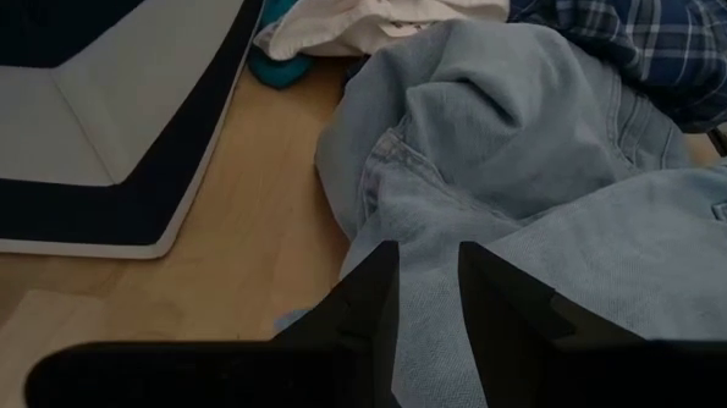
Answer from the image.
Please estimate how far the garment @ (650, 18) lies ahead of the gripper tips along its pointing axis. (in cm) 23.0 cm
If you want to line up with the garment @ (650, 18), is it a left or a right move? right
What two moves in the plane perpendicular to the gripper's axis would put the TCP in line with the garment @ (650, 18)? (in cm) right: 18.5 cm / up: 7.8 cm
